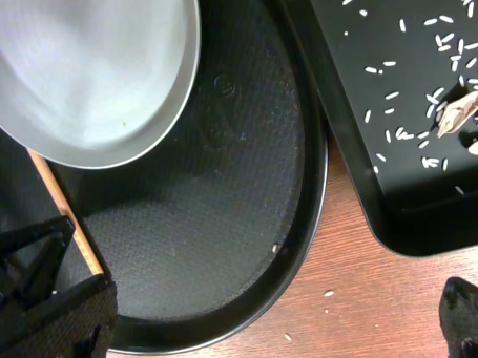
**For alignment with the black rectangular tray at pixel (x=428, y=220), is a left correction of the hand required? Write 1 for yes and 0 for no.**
0

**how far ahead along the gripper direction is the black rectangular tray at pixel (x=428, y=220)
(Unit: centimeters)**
10.3

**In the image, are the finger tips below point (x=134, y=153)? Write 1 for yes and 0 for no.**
1

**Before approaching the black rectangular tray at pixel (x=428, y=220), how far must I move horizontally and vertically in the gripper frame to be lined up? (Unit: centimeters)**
right: 9.1; down: 4.4

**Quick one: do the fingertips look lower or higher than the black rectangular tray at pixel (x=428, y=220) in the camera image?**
lower

